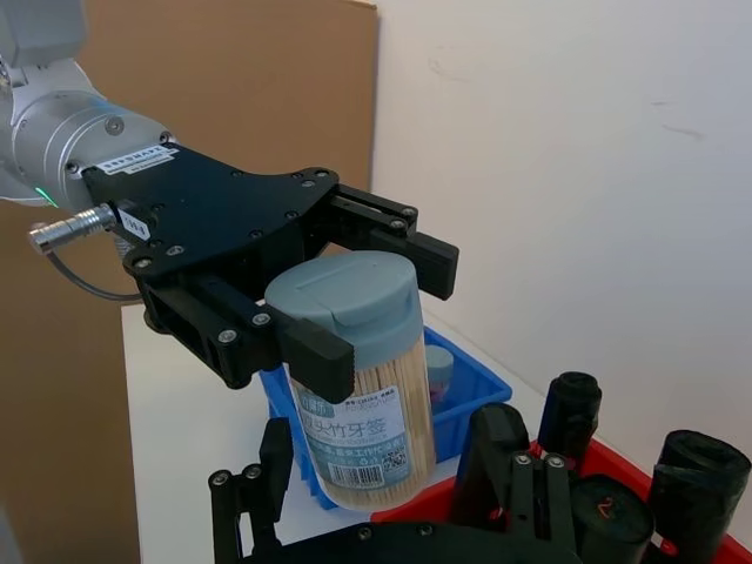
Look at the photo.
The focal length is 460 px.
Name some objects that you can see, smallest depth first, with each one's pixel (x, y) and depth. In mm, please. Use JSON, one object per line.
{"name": "black cylinder", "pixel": [612, 524], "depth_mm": 245}
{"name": "black cylinder", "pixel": [699, 479], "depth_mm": 288}
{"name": "black cylinder", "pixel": [570, 414], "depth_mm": 364}
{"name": "red plastic basket", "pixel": [432, 504], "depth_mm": 375}
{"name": "small plastic bottle", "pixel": [440, 361], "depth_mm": 532}
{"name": "blue plastic basket", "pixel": [472, 385], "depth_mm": 550}
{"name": "brown cardboard sheet", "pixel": [261, 86], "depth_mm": 773}

